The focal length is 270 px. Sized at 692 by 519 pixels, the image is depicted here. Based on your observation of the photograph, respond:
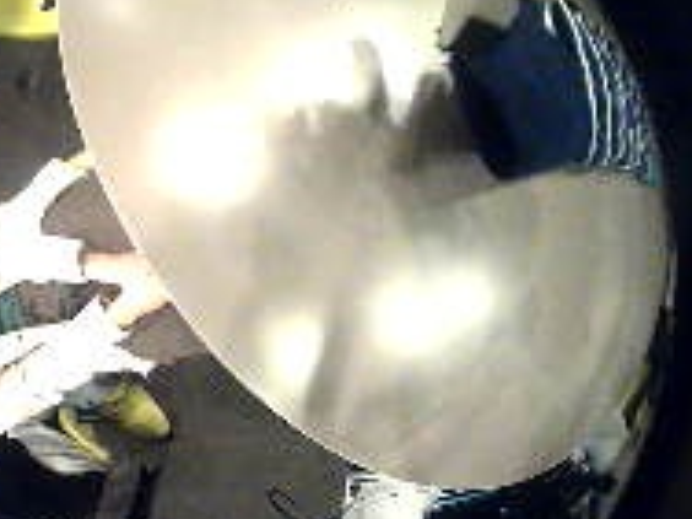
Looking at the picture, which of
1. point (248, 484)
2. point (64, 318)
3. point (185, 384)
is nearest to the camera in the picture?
point (64, 318)

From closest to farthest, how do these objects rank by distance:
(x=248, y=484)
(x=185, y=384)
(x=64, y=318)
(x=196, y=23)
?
(x=196, y=23) → (x=64, y=318) → (x=185, y=384) → (x=248, y=484)

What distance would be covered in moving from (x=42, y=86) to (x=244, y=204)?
1520 mm

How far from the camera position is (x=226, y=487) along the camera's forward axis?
1.335m

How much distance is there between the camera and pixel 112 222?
0.340 metres

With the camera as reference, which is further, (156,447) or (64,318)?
(156,447)

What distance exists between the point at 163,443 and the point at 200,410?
44.2 centimetres

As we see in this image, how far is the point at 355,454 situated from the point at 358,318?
13.2 centimetres

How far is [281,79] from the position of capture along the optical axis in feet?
0.450

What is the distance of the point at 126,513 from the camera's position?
578mm

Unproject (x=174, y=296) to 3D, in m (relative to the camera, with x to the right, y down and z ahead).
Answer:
(-0.113, 0.026, 0.163)

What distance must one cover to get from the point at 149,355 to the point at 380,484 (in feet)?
1.419

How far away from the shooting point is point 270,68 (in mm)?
134

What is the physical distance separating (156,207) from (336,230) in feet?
0.373

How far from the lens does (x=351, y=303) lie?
178mm

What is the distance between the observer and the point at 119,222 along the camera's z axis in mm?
348

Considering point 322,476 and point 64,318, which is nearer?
point 64,318

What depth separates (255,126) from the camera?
0.466 feet

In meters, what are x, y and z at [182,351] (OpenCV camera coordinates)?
(-0.279, 0.175, 0.425)

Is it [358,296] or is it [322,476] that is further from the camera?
[322,476]

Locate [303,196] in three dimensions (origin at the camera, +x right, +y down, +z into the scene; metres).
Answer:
(-0.022, -0.035, 0.157)

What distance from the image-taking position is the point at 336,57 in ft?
0.455

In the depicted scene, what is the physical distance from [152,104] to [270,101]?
2.91 inches
